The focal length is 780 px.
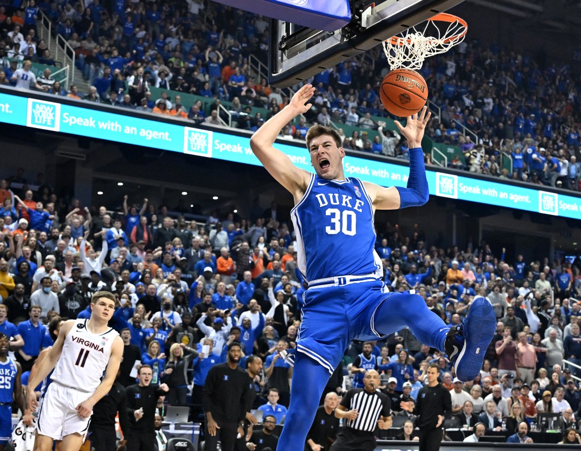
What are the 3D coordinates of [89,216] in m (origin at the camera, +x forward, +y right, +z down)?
(18.45, -4.74, -0.22)

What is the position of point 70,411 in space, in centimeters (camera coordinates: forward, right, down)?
(776, -219, 185)

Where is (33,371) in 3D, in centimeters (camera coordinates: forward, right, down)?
(903, -297, 170)

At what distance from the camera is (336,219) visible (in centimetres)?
553

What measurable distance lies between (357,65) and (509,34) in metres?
11.0

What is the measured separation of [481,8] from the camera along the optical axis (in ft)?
119

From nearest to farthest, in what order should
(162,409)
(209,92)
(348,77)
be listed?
(162,409) → (209,92) → (348,77)

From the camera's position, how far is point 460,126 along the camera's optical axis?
1169 inches

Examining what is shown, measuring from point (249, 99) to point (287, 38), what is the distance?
16.6 meters

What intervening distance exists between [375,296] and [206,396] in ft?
21.2

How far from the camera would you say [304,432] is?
17.0 feet

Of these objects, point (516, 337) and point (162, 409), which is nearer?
point (162, 409)

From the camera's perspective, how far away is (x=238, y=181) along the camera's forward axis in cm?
2731

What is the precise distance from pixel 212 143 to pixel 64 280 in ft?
29.1

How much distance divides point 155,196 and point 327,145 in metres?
21.1

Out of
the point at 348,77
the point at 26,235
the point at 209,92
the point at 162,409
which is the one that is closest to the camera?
the point at 162,409

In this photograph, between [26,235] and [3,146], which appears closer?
[26,235]

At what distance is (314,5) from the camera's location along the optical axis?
6.49 m

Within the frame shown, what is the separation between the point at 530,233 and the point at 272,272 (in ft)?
57.1

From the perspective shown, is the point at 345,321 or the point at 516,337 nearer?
the point at 345,321

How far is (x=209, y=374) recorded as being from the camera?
11.4 meters

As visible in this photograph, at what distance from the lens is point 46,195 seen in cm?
1945

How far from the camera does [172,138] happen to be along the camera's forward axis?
864 inches
